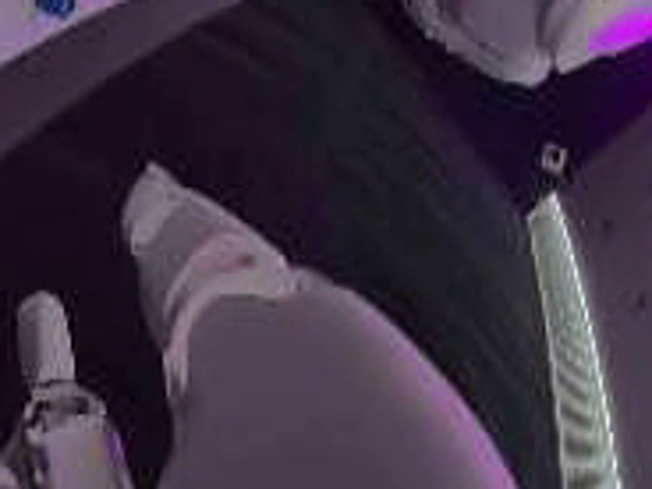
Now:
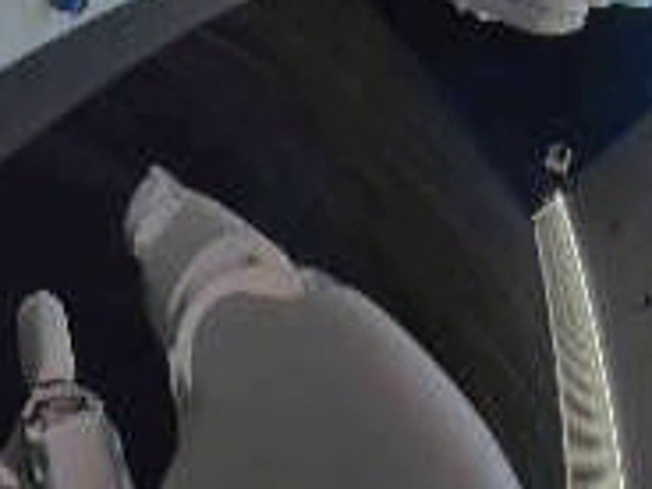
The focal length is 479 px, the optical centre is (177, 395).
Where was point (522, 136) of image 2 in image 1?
[516, 136]
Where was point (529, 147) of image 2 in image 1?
[524, 146]
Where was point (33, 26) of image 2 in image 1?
[20, 28]
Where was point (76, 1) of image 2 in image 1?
[63, 3]
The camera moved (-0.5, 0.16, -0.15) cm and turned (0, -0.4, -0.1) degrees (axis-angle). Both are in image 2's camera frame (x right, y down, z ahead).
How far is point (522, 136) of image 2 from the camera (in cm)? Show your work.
Same point in image 1: (516, 136)
Lens distortion: too large to triangulate
Estimated depth: about 207.9 cm
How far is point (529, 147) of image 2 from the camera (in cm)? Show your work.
Same point in image 1: (524, 146)
Lens distortion: too large to triangulate
Estimated depth: about 209.8 cm
